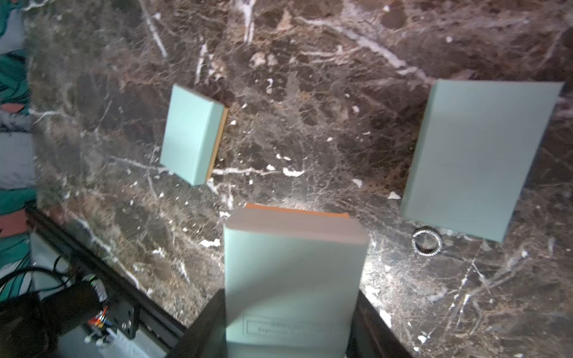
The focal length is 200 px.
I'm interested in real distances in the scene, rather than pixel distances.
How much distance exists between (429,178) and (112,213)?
0.417 metres

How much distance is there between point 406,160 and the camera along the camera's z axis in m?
0.152

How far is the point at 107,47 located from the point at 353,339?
0.400 m

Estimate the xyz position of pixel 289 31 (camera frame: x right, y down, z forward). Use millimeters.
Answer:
(5, -122, 172)

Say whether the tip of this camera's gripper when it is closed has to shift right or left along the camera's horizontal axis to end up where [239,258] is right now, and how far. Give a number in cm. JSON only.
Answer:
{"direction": "left", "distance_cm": 1.7}

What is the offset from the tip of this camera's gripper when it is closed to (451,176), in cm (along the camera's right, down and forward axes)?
(10.1, -5.5, 2.6)

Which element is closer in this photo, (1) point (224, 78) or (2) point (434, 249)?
(2) point (434, 249)

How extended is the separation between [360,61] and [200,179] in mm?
177

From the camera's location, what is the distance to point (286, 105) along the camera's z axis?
182 millimetres

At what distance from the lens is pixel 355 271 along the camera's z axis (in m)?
0.072

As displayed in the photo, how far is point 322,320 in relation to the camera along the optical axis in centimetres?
7.8

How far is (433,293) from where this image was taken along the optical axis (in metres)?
0.156

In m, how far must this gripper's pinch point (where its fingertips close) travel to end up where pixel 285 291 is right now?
0.023

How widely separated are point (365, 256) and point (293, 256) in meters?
0.025

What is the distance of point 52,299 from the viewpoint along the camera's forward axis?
310 mm

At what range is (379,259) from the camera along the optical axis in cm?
16.9

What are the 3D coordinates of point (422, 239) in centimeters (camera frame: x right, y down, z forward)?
(10.6, 4.0, 15.4)

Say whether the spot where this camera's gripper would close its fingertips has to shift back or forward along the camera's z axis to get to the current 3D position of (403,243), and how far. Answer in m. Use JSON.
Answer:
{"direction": "forward", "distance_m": 0.065}

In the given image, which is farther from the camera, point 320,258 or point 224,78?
point 224,78

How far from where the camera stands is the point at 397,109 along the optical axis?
14.9cm

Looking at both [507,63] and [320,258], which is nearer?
[320,258]

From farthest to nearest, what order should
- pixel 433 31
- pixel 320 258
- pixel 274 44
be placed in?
pixel 274 44, pixel 433 31, pixel 320 258

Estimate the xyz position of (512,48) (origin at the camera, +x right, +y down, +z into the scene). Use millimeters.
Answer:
(139, -77, 122)

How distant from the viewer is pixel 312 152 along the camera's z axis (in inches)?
7.05

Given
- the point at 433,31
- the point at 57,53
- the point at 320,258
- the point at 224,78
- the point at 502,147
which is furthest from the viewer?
the point at 57,53

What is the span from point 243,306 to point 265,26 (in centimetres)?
20.3

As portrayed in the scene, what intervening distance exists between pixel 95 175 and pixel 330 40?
0.396 metres
